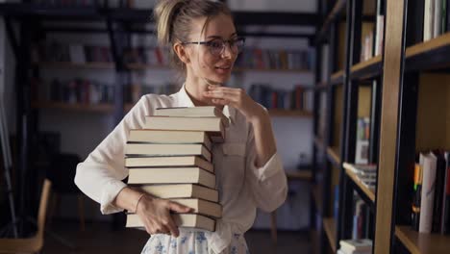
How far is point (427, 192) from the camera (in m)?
1.308
